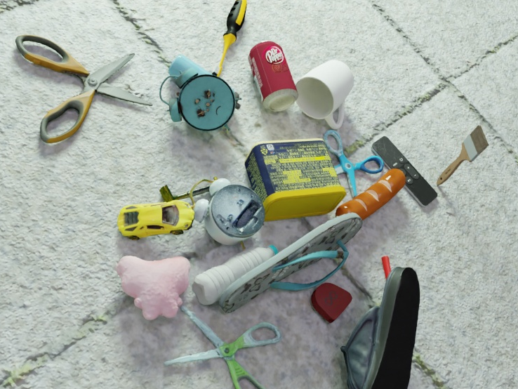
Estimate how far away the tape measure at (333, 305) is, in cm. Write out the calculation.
Endpoints: (344, 289), (322, 318)
Real span ≈ 5.4 cm
Span in pixels = sqrt((344 - 322)^2 + (318 - 289)^2) = 36 px
Focal length ≈ 640 px
Depth = focal length * real span / span in pixels = 640 * 5.4 / 36 = 96.0 cm
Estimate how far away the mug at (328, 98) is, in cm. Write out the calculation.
Endpoints: (333, 59), (333, 129)
Real span ≈ 12.3 cm
Span in pixels = 129 - 59 = 70 px
Depth = focal length * real span / span in pixels = 640 * 12.3 / 70 = 112.5 cm
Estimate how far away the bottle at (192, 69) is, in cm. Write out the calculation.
Endpoints: (173, 60), (238, 100)
Real span ≈ 12.7 cm
Span in pixels = sqrt((238 - 173)^2 + (100 - 60)^2) = 76 px
Depth = focal length * real span / span in pixels = 640 * 12.7 / 76 = 106.9 cm
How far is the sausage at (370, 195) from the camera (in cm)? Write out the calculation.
Endpoints: (336, 216), (401, 170)
Real span ≈ 13.2 cm
Span in pixels = sqrt((401 - 336)^2 + (216 - 170)^2) = 80 px
Depth = focal length * real span / span in pixels = 640 * 13.2 / 80 = 105.6 cm
